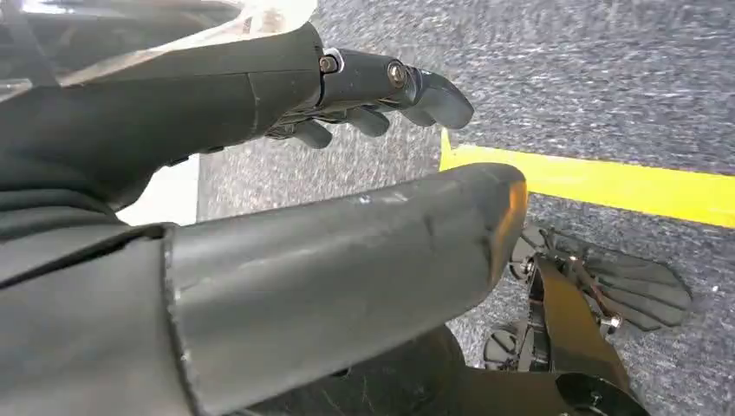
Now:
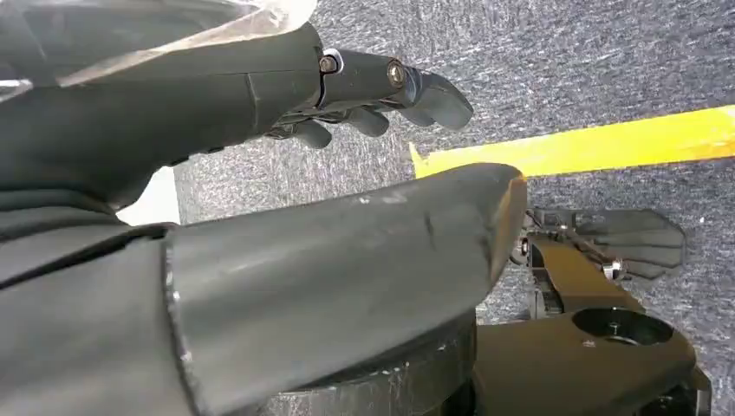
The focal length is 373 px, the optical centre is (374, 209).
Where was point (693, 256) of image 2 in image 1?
[694, 321]
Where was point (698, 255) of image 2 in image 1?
[699, 321]
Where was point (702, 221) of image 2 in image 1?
[714, 290]
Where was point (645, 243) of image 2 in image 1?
[649, 295]
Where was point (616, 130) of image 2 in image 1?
[658, 175]
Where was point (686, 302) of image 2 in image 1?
[671, 361]
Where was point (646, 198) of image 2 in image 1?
[665, 251]
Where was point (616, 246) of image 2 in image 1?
[619, 289]
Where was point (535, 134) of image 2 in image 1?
[572, 156]
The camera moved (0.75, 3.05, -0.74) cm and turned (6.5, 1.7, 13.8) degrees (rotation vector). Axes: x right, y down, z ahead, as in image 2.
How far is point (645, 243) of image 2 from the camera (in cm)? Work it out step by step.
Same point in image 1: (649, 295)
Lens distortion: small
Without the rotation = (649, 295) rotated by (-6.5, -1.7, -13.8) degrees = (656, 270)
Parallax in y = 270 - 243 = 27 px
Pixels from centre = 270 - 209 = 61 px
Depth = (focal length × move down - pixels from centre × move ahead) / parallax = (373 × 3.05 - 61 × (-0.74)) / 27 = (1137.65 - (-45.14)) / 27 = 1182.79 / 27 = 43.8 cm
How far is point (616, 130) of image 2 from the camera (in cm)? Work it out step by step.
Same point in image 1: (658, 175)
Lens distortion: small
Without the rotation = (658, 175) rotated by (-6.5, -1.7, -13.8) degrees = (627, 154)
Parallax in y = 154 - 130 = 24 px
Pixels from centre = 154 - 209 = -55 px
Depth = (focal length × move down - pixels from centre × move ahead) / parallax = (373 × 3.05 - (-55) × (-0.74)) / 24 = (1137.65 - 40.7) / 24 = 1096.95 / 24 = 45.7 cm
